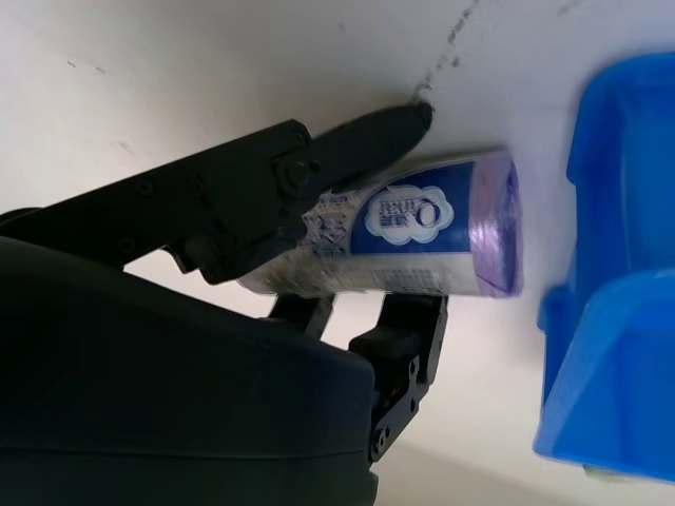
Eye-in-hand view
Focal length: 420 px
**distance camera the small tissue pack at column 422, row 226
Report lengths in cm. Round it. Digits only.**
13

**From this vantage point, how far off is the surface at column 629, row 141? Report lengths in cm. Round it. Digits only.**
10

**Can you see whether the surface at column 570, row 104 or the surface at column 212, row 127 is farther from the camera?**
surface at column 212, row 127

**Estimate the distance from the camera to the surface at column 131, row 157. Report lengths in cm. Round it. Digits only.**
21

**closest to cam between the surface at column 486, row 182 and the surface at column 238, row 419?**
surface at column 238, row 419

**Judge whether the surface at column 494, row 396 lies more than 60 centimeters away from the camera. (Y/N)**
N

